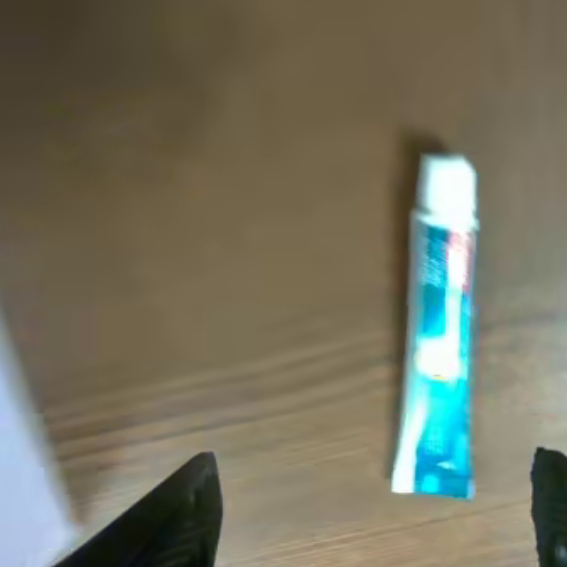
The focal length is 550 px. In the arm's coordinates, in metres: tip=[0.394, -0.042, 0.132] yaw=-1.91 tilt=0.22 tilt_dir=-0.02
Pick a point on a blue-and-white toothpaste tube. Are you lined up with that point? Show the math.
Blue-and-white toothpaste tube: pixel (442, 326)
Going straight down, the gripper lands at: (388, 298)
Offset right in the image: about 0.021 m
Offset up in the image: about -0.006 m
Image right, in the arm's axes = (cos(yaw), sin(yaw)) = (cos(-1.91), sin(-1.91)) = (-0.333, -0.943)
Image up, in the arm's axes = (-sin(yaw), cos(yaw)) = (0.943, -0.333)
Move = offset right * image right + offset up * image up = 0.021 * (-0.333, -0.943) + (-0.006) * (0.943, -0.333) = (-0.013, -0.018) m
Goal = tip + move = (0.394, -0.042) + (-0.013, -0.018) = (0.381, -0.060) m
Length of the move = sqrt((-0.013)^2 + (-0.018)^2) = 0.022 m
Lined up (within 0.02 m)? 0.022 >= 0.02, so no
